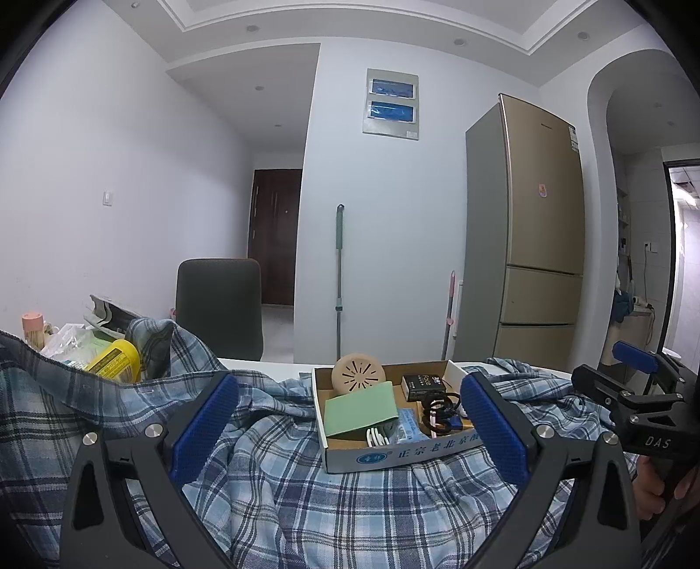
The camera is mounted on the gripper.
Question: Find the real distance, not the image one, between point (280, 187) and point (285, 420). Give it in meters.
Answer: 4.126 meters.

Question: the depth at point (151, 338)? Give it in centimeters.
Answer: 25.2 centimeters.

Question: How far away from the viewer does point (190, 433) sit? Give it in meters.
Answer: 0.065 meters.

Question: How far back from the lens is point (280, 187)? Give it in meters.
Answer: 3.860 meters.

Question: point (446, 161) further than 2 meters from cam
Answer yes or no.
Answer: No.

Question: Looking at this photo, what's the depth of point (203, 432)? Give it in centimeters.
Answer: 7.2 centimeters.

